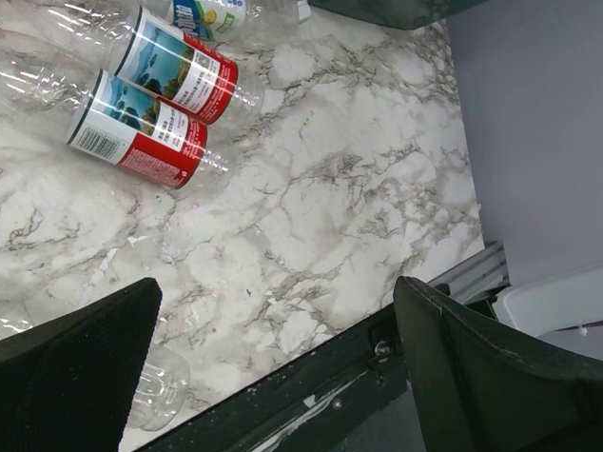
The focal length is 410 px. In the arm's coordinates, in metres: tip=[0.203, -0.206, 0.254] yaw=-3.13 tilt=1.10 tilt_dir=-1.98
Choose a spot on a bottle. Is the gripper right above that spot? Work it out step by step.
Bottle: at (61, 97)
Where the gripper would land: (96, 273)
Error right in the image ≈ -0.037 m
Error up in the image ≈ 0.130 m
Image right, in the arm's axes = (cos(yaw), sin(yaw)) = (cos(-3.13), sin(-3.13)) = (-1.000, -0.012)
Image up, in the arm's axes = (-sin(yaw), cos(yaw)) = (0.012, -1.000)
Move = error right × image right + error up × image up = -0.037 × (-1.000, -0.012) + 0.130 × (0.012, -1.000) = (0.039, -0.130) m
Target = tip + move = (0.203, -0.206) + (0.039, -0.130) = (0.242, -0.336) m
Length of the move = √(0.039² + (-0.130)²) = 0.136 m
Lined up (within 0.02 m)? 0.136 ≥ 0.02, so no
